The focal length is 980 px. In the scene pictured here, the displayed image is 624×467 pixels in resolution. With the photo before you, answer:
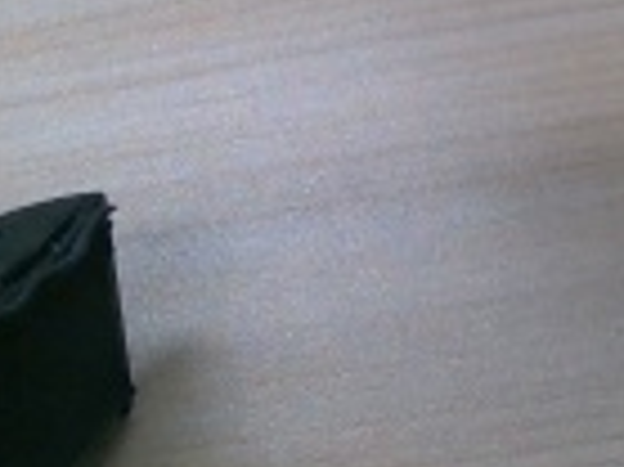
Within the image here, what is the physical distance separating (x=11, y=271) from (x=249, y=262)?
3.6 cm

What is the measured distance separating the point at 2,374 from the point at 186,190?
0.146 feet

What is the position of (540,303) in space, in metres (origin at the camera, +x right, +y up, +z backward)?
(0.025, -0.008, -0.103)

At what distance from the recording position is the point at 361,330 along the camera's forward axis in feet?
0.345

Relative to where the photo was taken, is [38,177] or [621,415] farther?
[38,177]

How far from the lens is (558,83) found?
112mm

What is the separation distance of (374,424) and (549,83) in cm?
4.4

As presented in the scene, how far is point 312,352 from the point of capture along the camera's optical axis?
0.105 m

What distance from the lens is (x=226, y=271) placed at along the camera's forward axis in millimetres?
110

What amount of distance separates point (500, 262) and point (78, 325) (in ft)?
0.150

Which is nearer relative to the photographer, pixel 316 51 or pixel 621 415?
pixel 621 415

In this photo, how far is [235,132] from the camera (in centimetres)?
11.7

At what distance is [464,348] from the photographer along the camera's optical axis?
0.337 feet

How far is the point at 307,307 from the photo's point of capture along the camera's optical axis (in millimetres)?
107

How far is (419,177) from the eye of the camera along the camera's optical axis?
11.1cm

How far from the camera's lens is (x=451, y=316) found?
10.4 cm

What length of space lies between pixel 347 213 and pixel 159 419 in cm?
3.0

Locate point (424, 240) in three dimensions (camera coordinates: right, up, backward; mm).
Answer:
(13, -1, -108)

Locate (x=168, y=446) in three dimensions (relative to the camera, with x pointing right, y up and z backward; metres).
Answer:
(-0.014, -0.022, -0.103)

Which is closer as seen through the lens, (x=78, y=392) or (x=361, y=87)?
(x=78, y=392)

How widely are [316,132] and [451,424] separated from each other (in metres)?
0.038
